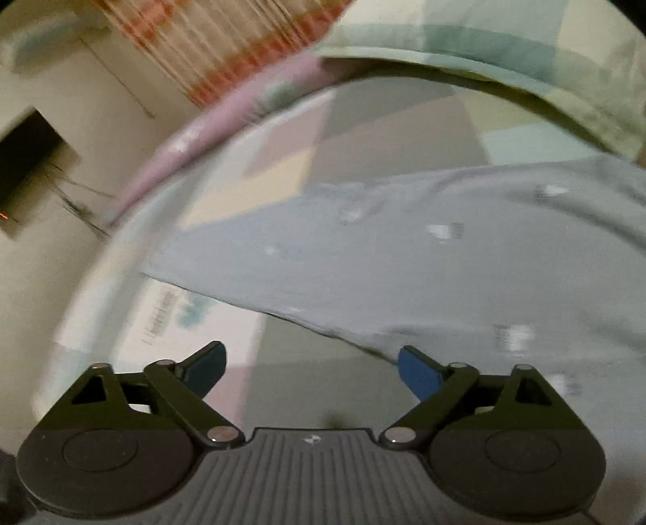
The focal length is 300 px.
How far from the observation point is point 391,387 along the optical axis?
0.605ft

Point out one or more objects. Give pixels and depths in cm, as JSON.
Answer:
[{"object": "grey cloth", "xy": [403, 263], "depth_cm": 23.4}, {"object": "pale wall", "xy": [60, 263], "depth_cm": 135.6}]

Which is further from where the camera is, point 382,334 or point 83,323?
point 83,323

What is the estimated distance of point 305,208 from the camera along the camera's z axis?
361mm

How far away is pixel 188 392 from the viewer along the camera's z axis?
72mm

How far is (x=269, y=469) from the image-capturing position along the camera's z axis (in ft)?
0.152

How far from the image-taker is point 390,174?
1.030ft

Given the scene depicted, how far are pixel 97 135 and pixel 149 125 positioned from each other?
0.544 m

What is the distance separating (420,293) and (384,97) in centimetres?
40.8

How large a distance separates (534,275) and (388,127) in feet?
0.999

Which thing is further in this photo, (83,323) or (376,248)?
(83,323)

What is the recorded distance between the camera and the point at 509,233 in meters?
0.193

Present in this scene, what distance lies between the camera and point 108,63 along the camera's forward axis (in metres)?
1.643

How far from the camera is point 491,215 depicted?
8.35 inches

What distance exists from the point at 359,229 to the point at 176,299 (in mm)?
305

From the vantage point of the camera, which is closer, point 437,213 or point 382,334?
point 382,334

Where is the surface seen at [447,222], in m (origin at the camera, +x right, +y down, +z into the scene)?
(0.112, -0.047, 0.233)

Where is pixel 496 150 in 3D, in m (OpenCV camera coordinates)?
(0.185, -0.130, 0.247)
